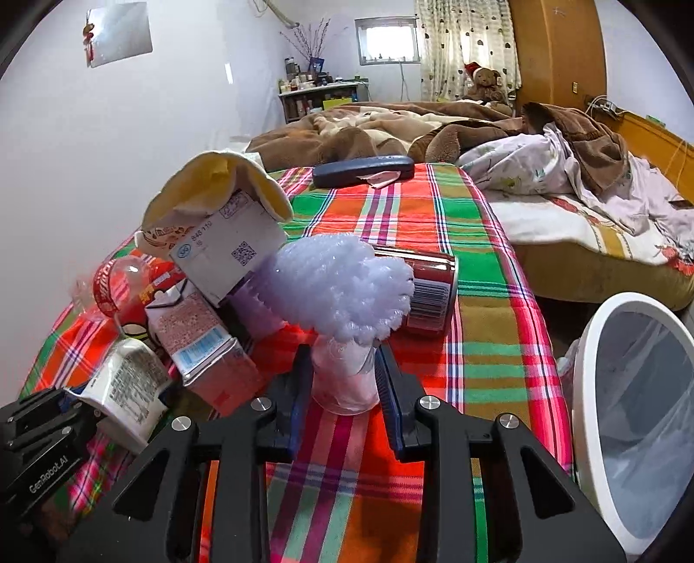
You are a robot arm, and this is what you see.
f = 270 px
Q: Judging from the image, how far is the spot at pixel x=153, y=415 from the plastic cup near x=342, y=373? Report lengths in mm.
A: Approximately 114 mm.
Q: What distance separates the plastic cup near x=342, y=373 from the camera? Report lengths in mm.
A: Approximately 119 mm.
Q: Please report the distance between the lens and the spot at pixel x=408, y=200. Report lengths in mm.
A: Approximately 303 mm.
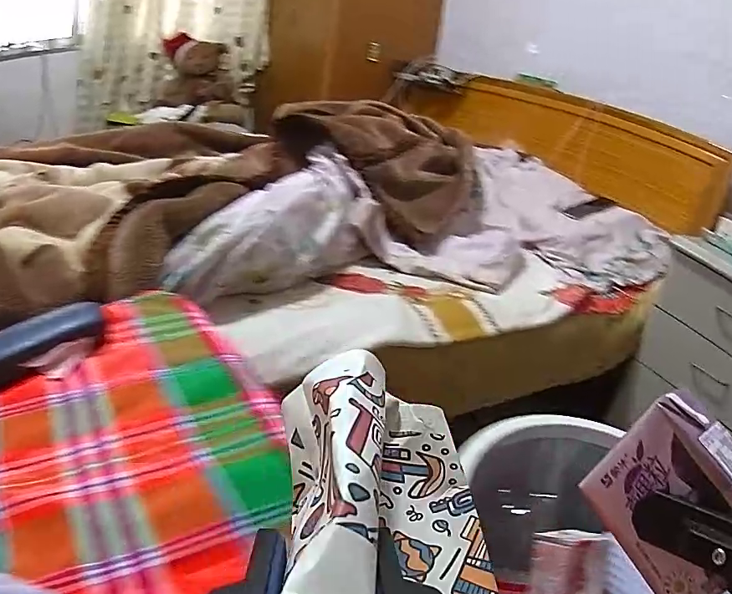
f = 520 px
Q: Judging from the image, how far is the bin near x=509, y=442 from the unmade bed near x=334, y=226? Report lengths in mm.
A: Approximately 554 mm.
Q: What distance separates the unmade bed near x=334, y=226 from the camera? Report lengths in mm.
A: Approximately 841 mm.
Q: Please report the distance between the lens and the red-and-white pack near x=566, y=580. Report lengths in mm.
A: Approximately 284 mm.
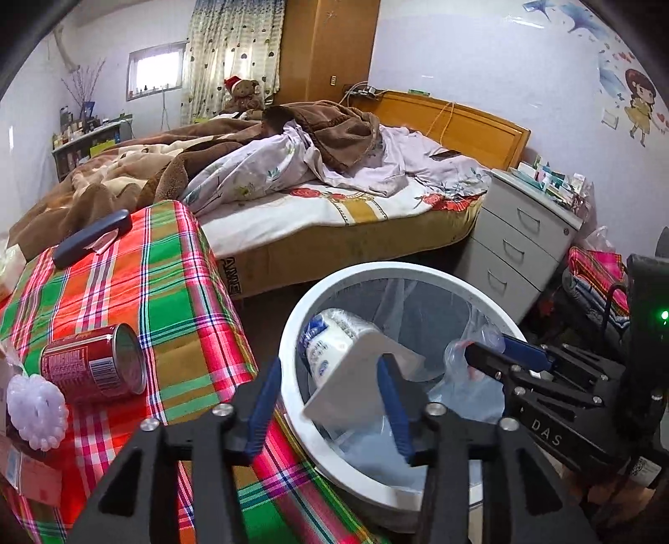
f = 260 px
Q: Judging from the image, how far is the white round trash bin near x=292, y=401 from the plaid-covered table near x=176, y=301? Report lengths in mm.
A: Approximately 144 mm.
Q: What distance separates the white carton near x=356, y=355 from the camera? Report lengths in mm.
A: Approximately 148 mm.
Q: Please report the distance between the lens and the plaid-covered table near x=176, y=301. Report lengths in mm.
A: Approximately 206 mm.
